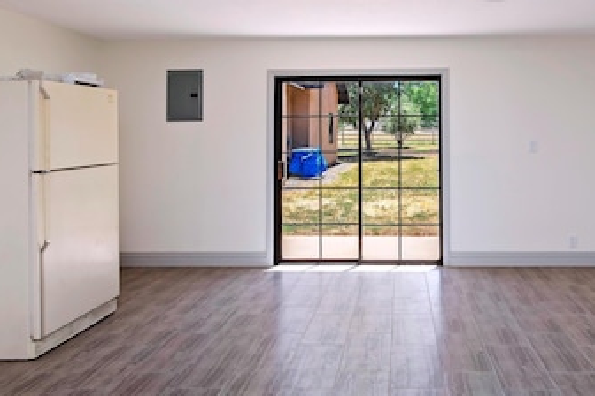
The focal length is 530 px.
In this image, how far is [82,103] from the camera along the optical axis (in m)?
4.03

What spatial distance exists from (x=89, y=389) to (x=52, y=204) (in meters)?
1.24

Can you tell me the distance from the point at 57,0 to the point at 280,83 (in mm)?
2180

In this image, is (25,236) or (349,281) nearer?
(25,236)

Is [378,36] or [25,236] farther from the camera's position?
[378,36]

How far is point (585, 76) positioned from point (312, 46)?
9.35 ft

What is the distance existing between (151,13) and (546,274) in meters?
4.27

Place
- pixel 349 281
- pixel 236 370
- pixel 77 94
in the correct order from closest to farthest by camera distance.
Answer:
pixel 236 370 → pixel 77 94 → pixel 349 281

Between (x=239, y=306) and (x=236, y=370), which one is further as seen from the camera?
(x=239, y=306)

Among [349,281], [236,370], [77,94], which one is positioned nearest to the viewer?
[236,370]

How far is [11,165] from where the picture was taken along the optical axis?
3.68 m

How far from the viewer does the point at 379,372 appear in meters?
3.15

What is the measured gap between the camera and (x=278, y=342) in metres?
3.74

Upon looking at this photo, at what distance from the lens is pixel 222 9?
4.21 m

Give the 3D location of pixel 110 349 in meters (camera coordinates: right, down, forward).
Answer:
(-1.17, 0.96, 3.83)

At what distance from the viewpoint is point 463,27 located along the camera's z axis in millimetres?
4568

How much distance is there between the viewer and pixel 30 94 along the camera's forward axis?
3.62 m

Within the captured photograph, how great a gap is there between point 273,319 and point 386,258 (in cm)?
191

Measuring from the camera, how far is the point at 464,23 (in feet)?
14.5

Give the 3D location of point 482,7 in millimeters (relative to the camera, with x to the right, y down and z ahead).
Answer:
(1442, -1488, 3855)

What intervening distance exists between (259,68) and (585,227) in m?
3.78

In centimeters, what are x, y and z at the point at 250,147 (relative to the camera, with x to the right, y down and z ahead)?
(-45, -54, 569)

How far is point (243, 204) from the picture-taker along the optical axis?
576 cm
